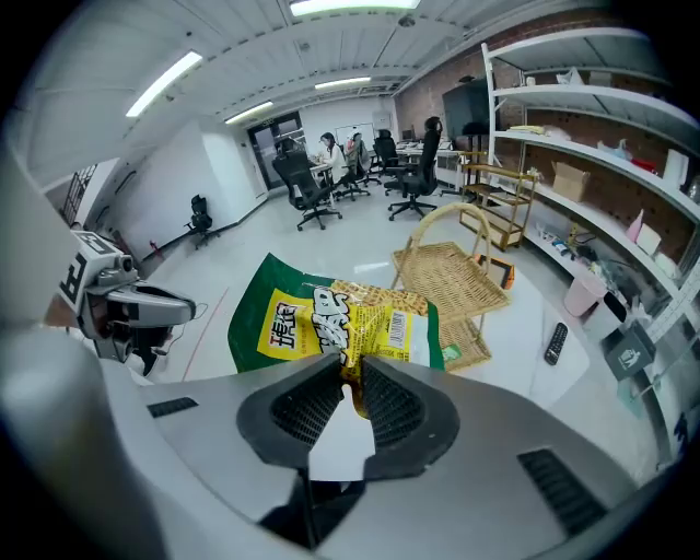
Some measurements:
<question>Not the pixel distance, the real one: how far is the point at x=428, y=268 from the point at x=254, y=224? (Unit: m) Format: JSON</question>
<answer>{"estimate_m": 3.7}</answer>
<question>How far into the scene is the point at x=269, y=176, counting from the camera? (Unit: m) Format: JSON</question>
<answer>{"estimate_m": 4.9}</answer>
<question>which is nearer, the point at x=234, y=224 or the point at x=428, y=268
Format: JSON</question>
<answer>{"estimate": "point at x=428, y=268"}</answer>
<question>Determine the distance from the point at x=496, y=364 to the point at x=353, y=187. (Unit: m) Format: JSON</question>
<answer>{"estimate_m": 3.7}</answer>
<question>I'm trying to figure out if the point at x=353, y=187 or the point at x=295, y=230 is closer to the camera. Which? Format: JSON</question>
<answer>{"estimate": "point at x=295, y=230"}</answer>
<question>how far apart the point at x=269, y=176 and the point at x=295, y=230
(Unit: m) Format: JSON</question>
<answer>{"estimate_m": 4.3}</answer>
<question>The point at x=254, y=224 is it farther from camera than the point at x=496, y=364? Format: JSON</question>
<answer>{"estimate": true}</answer>
